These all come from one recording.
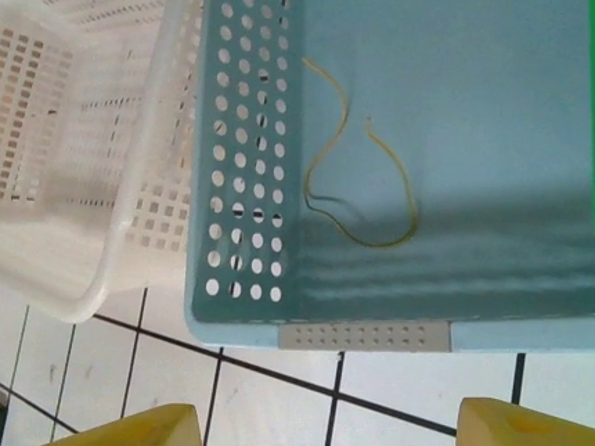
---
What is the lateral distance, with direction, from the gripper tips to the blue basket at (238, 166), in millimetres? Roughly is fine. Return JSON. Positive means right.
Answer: {"right_mm": -45}
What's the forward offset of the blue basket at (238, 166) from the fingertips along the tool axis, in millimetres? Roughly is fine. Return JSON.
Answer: {"result_mm": 224}
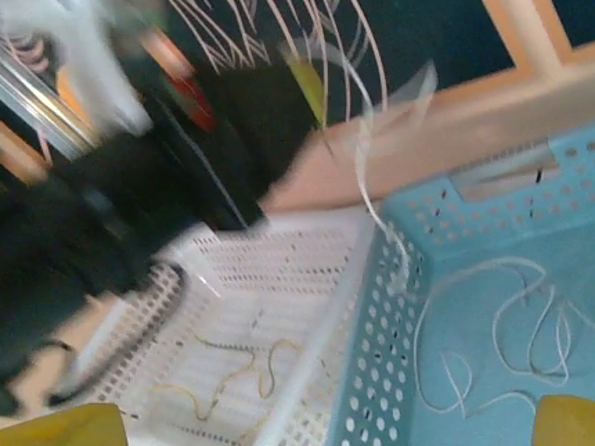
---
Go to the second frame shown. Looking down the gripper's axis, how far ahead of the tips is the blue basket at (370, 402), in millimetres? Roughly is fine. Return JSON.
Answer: {"result_mm": 216}
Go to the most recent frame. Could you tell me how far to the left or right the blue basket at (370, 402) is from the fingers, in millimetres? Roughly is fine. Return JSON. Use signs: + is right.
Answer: {"right_mm": 36}
